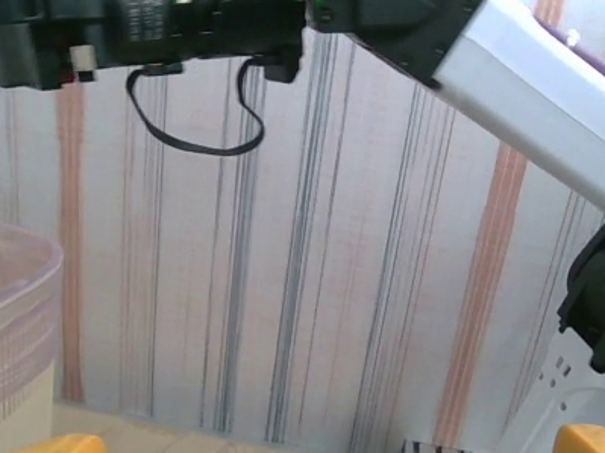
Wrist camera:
- additional distance the spot at (90, 324) beyond the spot at (8, 55): 23.6 inches.
- the spot at (281, 170) depth value: 27.7 inches.
- depth of the spot at (599, 221): 25.8 inches.
- camera-to-spot at (3, 12) distance: 8.2 inches.
- the spot at (46, 358) depth: 18.8 inches.
- range to the spot at (181, 408): 32.5 inches.
- the spot at (8, 55)–the spot at (281, 170) distance: 19.6 inches.
